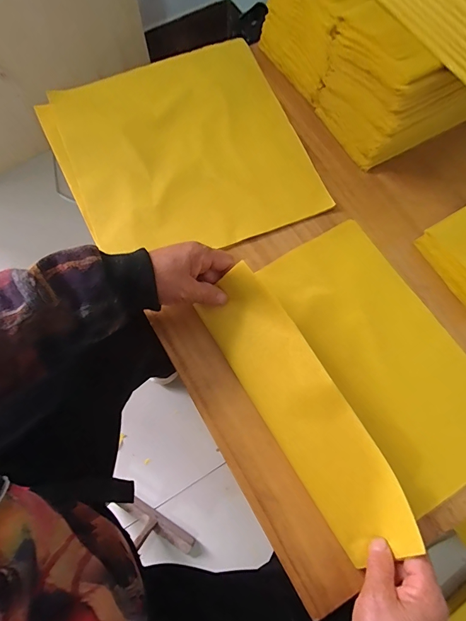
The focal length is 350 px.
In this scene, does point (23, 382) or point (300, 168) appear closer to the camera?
point (23, 382)

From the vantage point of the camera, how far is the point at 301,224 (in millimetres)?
465

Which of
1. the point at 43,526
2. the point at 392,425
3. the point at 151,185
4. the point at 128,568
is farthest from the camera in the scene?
the point at 151,185

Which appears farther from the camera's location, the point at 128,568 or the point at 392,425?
the point at 392,425

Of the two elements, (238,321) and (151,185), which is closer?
(238,321)

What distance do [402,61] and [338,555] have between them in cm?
50.7

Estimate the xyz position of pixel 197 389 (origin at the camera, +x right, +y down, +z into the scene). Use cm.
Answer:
(-3.9, 9.1, 38.7)

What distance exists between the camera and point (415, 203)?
487 millimetres

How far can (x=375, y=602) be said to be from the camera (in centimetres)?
25.9

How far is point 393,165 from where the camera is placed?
0.502 metres

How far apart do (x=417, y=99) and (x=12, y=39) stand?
848mm

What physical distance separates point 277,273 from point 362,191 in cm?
17.2

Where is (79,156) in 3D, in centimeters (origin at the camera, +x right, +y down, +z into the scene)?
(-20.0, -19.6, 48.0)

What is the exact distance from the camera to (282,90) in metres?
0.541

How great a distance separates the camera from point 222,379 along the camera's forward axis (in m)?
0.387

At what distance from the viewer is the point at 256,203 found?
474mm

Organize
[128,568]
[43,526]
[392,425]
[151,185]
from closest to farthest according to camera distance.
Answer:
[43,526], [128,568], [392,425], [151,185]

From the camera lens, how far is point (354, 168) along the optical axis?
498 mm

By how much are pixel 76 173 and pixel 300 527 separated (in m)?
0.495

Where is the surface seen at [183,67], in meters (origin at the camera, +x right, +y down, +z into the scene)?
(-0.070, -0.339, 0.535)

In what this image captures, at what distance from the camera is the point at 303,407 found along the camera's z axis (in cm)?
35.0

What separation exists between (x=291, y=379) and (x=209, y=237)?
0.690ft

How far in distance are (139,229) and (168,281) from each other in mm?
140
